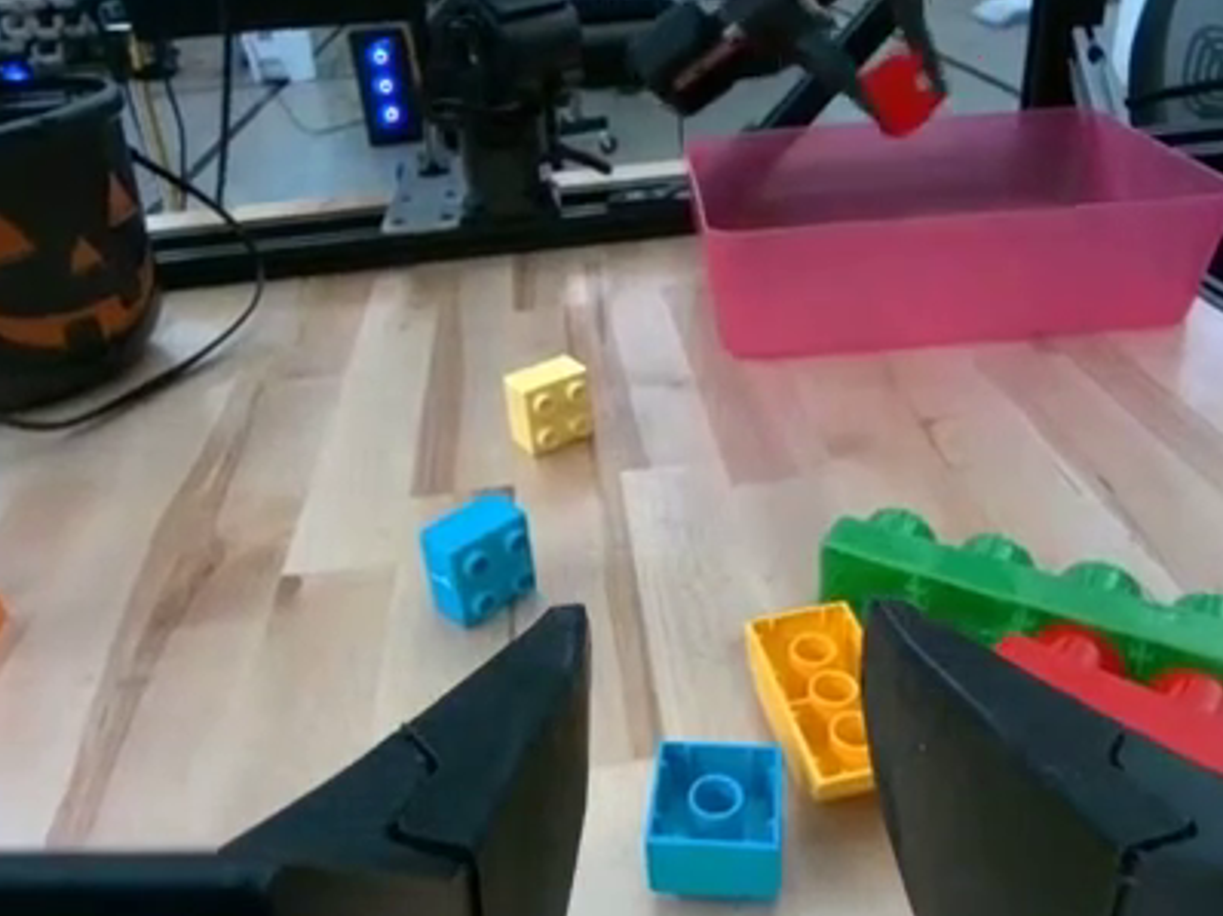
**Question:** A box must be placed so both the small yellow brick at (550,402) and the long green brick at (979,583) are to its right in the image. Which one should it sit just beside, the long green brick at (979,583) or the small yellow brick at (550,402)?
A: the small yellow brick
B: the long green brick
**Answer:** A

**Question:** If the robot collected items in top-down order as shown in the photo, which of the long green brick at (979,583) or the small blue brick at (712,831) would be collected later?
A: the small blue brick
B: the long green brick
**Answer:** A

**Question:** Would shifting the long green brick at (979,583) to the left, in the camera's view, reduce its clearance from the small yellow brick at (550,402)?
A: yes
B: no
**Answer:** A

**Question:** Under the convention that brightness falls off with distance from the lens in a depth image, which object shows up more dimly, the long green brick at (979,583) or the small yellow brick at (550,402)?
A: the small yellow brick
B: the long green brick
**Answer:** A

